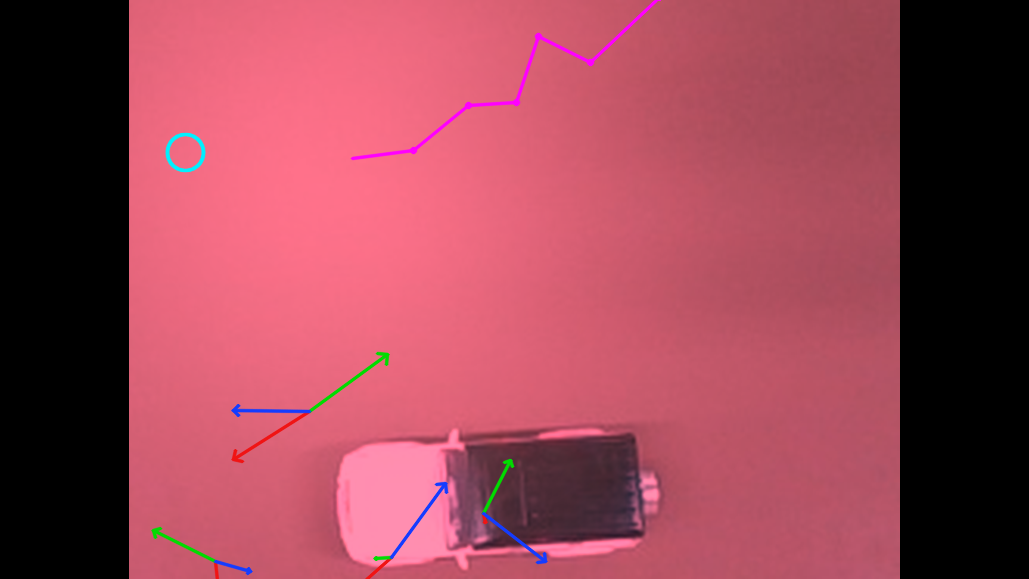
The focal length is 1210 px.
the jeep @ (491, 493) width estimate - 48 mm
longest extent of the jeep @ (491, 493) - 136 mm
